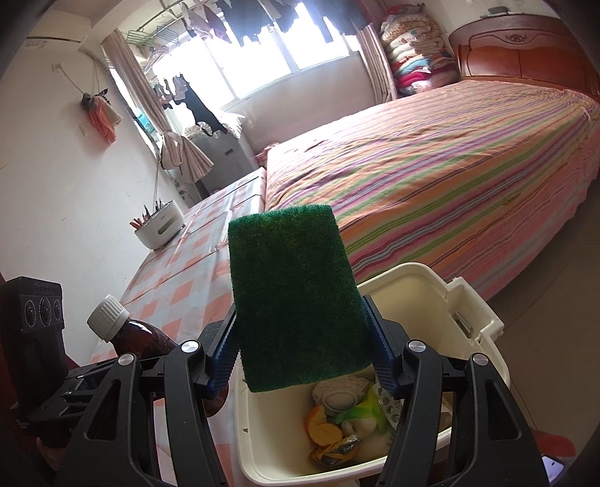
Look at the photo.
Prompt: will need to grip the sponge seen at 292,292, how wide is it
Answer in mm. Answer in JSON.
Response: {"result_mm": 58}

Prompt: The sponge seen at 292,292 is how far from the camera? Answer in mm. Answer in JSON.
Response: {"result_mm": 104}

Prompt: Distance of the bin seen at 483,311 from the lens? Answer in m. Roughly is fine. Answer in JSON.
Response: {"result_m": 0.14}

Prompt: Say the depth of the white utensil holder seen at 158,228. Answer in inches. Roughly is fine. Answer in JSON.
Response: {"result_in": 30}

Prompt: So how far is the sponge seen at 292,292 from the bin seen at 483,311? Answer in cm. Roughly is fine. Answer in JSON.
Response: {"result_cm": 16}

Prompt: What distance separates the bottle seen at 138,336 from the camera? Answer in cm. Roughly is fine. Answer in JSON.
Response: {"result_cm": 11}

